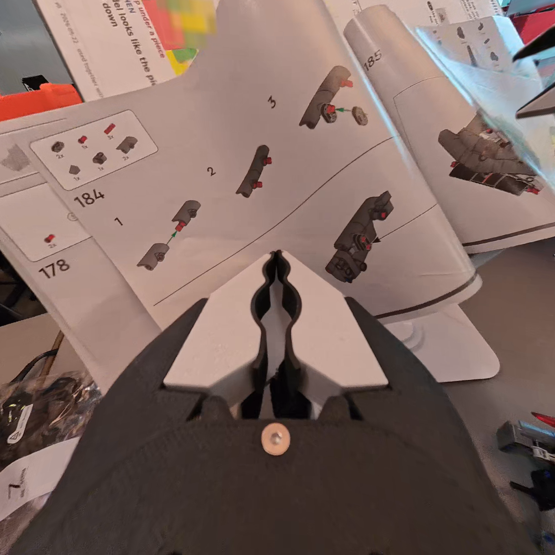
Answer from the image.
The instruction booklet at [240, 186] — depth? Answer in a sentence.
The distance between the camera and the instruction booklet at [240, 186] comes out to 14.2 cm.
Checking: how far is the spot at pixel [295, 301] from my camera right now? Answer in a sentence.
Relative to the camera, the spot at pixel [295, 301] sits at a depth of 9.7 cm.
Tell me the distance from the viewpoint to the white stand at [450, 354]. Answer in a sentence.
The camera sees the white stand at [450, 354] at a depth of 30.5 cm.
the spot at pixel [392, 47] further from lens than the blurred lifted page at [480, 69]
Nope.
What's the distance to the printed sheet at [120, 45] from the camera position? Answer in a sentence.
The range from the camera to the printed sheet at [120, 45] is 14.7 cm.
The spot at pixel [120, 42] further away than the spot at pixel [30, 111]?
Nope.
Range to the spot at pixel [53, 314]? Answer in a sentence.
In camera coordinates, the spot at pixel [53, 314] has a depth of 11.9 cm.
